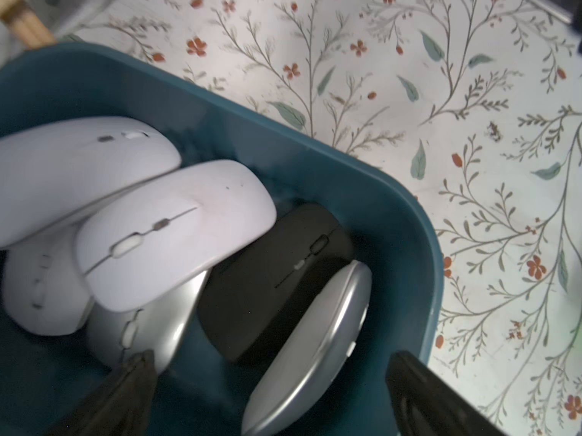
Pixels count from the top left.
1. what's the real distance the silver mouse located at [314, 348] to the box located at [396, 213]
~7.6 cm.
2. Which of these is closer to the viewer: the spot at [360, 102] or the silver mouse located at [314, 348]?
The silver mouse located at [314, 348].
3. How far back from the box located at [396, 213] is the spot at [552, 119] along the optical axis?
~10.2 cm.
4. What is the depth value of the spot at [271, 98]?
~20.4 cm.
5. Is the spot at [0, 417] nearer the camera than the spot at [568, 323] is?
Yes.
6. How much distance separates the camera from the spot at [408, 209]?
~13.2 cm.
